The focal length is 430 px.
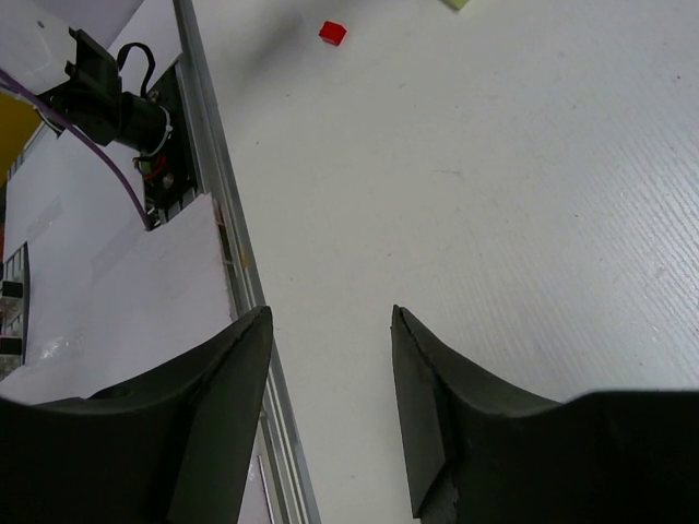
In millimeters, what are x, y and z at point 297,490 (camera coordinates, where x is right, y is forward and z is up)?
(-42, 344, -180)

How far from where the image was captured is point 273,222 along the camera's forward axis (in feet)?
1.371

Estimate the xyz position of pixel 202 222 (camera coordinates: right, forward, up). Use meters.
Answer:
(-0.165, 0.479, 0.052)

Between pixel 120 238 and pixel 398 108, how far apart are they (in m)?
0.435

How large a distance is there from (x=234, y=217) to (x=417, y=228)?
22.1cm

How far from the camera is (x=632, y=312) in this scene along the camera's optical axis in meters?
0.235

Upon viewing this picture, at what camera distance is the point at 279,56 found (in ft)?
1.511

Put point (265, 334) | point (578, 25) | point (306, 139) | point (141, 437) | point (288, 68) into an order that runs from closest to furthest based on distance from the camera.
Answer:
point (141, 437) < point (265, 334) < point (578, 25) < point (306, 139) < point (288, 68)

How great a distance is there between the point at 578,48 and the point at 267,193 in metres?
0.288

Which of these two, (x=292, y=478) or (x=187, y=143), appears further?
(x=187, y=143)

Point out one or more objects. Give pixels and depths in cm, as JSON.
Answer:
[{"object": "red brick", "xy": [332, 33], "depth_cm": 40.6}]

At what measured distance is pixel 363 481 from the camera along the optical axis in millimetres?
311

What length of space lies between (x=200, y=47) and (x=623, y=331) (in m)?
0.581

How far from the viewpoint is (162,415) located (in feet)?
0.203

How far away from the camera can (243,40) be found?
50.7 cm

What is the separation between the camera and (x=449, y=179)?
0.316 meters

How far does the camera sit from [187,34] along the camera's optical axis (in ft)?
1.942

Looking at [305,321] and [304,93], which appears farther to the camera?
[304,93]
